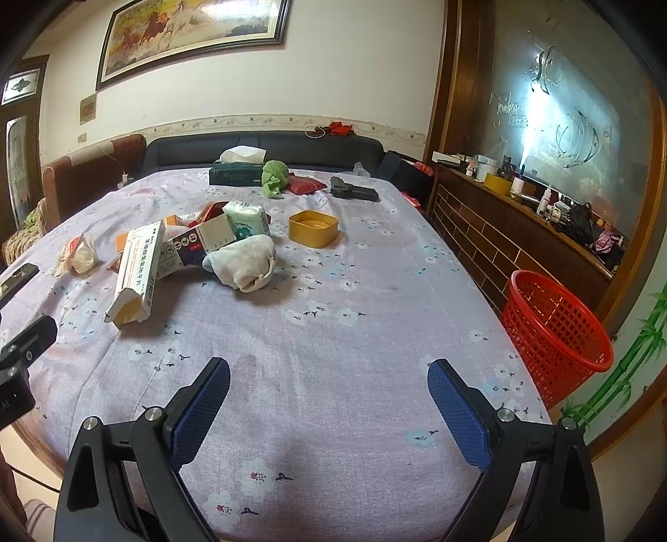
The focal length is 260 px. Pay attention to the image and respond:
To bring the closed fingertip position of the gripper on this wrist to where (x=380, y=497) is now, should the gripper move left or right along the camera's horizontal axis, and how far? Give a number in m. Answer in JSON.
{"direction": "right", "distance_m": 0.030}

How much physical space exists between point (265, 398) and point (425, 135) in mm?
2055

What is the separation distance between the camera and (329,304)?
0.266 m

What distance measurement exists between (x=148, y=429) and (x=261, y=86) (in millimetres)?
2076

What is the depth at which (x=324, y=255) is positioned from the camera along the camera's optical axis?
34.7 cm

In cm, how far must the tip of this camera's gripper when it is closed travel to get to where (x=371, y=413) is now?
7.4

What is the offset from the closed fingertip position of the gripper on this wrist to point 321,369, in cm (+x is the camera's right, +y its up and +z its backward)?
(-0.7, -2.9, -6.8)

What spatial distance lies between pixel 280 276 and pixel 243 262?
2.68 inches

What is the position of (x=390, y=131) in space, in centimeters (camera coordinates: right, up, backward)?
(45.5, 116.3, -160.3)

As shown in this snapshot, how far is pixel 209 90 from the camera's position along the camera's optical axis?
53.88 inches

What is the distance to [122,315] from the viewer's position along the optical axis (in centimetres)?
17.9

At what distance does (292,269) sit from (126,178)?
198.2 centimetres

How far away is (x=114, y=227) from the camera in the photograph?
0.350m

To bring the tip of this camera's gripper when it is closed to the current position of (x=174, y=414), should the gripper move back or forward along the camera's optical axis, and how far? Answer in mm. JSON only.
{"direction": "back", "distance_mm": 64}

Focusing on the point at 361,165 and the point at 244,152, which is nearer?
the point at 244,152

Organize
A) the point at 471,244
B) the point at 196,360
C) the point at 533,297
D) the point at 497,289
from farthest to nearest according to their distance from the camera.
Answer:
the point at 471,244 > the point at 497,289 > the point at 533,297 > the point at 196,360

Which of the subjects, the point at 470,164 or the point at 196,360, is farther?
the point at 470,164

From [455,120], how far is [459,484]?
1.601 metres

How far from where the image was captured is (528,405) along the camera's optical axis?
0.549 ft

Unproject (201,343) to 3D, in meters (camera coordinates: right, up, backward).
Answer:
(-0.110, -0.048, -0.200)

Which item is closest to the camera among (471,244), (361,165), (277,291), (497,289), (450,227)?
(277,291)

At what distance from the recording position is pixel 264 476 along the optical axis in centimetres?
12.0

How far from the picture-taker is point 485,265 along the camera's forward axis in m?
0.786

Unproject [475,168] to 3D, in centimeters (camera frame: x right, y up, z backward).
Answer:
(65.1, 53.1, -90.9)

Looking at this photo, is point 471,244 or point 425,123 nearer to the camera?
point 471,244

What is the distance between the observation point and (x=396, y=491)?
0.117 m

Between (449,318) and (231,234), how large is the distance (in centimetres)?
26.6
